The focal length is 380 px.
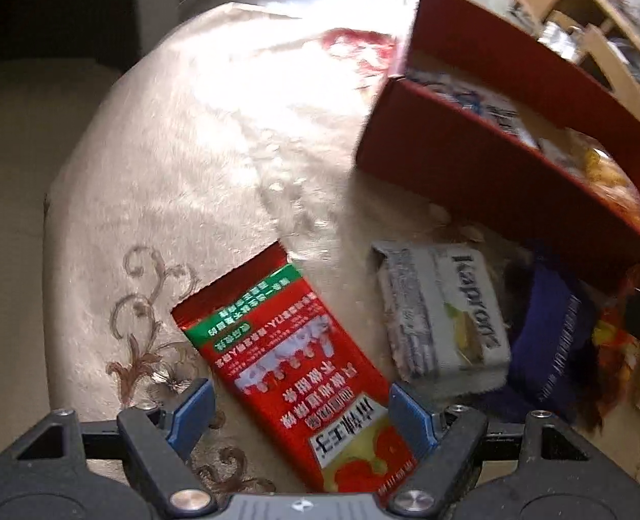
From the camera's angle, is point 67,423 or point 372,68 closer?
point 67,423

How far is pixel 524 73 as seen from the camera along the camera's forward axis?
26.9 centimetres

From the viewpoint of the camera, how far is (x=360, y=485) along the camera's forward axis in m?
0.14

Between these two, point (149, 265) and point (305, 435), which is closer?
point (305, 435)

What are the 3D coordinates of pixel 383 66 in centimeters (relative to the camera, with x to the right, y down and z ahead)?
(4.9, -14.9, 26.4)

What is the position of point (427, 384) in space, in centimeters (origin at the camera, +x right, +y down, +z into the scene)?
(4.7, 5.3, 15.6)

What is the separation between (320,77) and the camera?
24.0 centimetres

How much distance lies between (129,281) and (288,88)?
153 mm

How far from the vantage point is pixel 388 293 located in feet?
0.57

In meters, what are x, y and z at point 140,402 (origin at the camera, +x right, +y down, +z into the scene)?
(-0.075, 0.058, 0.138)

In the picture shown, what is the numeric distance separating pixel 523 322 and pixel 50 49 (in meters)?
0.63

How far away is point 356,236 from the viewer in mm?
194

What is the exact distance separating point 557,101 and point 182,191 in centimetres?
32.1

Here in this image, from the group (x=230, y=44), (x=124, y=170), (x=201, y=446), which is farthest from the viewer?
(x=230, y=44)

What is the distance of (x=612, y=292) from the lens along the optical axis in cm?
22.1

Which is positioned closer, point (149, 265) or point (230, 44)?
point (149, 265)

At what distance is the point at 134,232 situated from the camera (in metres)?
0.17

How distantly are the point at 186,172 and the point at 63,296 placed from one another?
89mm

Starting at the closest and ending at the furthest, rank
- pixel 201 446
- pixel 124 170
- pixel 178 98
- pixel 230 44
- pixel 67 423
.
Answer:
pixel 67 423
pixel 201 446
pixel 124 170
pixel 178 98
pixel 230 44

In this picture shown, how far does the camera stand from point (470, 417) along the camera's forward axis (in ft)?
0.30

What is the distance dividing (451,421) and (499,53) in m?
0.30

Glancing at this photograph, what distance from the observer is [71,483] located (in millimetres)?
51

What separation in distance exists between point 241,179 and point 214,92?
0.233 ft
